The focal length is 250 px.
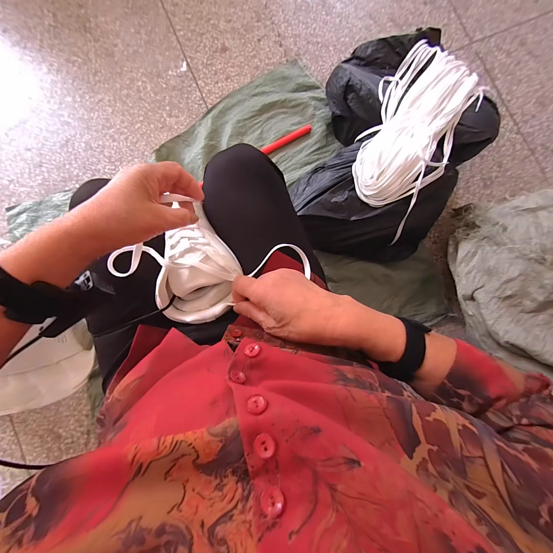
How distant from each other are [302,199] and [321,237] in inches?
5.12

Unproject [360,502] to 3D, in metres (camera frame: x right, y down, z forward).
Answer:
(0.042, 0.114, 0.127)

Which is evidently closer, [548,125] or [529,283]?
[529,283]

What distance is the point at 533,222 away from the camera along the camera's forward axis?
58.9 centimetres

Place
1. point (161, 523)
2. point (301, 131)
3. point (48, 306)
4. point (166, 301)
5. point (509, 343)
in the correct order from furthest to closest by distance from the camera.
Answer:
1. point (301, 131)
2. point (509, 343)
3. point (166, 301)
4. point (48, 306)
5. point (161, 523)

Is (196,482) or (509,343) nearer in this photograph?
(196,482)

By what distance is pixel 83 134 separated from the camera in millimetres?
862

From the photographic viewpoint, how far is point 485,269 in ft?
2.042

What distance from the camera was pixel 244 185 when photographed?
0.368m

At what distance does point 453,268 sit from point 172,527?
79.2cm

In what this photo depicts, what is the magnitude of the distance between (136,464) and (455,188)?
108.9cm

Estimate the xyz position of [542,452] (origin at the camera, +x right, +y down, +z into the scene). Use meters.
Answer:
(0.190, 0.125, 0.180)

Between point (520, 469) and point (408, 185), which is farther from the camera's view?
point (408, 185)

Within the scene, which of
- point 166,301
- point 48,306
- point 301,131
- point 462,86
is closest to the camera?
point 48,306

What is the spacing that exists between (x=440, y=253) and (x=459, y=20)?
859 mm

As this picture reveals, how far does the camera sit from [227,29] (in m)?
0.893

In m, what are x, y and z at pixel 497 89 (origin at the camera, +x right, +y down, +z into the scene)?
(0.781, -0.662, 0.895)

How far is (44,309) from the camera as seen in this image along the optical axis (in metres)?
0.224

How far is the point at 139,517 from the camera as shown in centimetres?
12.6

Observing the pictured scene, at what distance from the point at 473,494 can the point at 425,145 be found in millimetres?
667

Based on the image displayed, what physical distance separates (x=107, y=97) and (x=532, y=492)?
1.263m

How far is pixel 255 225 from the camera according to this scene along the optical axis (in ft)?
1.225

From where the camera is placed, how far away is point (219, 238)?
15.06 inches
